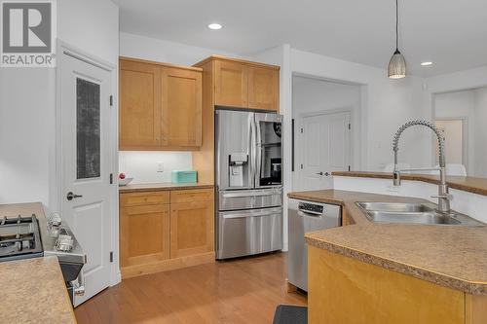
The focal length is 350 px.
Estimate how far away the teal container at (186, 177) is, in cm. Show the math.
Edge pixels: (171, 177), (197, 176)
Physical span ≈ 30.6 cm
Span in the image = √((197 - 171)² + (177 - 176)²) = 26 px
Distance from the camera = focal length × physical span / span in the image = 350 × 30.6 / 26 = 411.9 cm
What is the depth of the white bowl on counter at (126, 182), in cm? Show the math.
Edge pixels: (118, 182), (133, 179)
Physical span ≈ 16.4 cm
Span in the image = √((133 - 118)² + (182 - 179)²) = 15 px
Distance from the camera = focal length × physical span / span in the image = 350 × 16.4 / 15 = 382.7 cm
